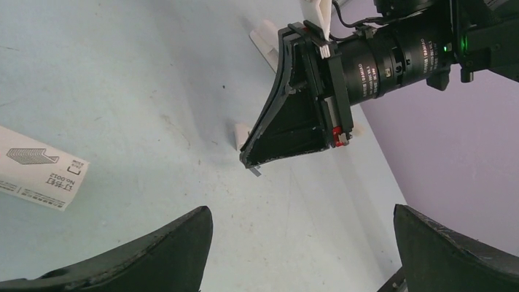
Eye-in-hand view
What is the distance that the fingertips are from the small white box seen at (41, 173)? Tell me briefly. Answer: The small white box seen at (41, 173) is 16.3 cm away.
